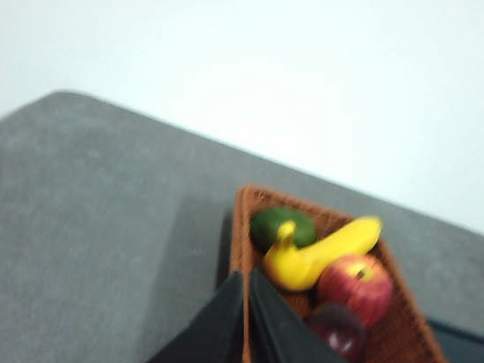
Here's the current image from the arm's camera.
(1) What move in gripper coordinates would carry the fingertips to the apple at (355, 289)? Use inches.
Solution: Right: 3.9 in, down: 5.9 in, forward: 8.3 in.
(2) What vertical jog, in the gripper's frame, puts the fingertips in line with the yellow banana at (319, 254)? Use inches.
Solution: Down: 5.8 in.
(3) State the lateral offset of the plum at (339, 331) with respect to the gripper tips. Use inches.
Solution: Right: 2.8 in.
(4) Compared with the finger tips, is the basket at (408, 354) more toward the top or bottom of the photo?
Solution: Bottom.
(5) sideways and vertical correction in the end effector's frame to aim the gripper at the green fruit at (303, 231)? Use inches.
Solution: Right: 2.6 in, down: 5.5 in.
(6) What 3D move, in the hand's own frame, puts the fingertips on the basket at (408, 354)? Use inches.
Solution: Right: 5.7 in, down: 7.8 in, forward: 7.2 in.
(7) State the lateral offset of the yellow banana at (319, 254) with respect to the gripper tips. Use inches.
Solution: Right: 3.0 in.
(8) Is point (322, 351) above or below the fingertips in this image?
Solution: Below.
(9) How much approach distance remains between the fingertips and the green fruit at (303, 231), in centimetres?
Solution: 30.9 cm.
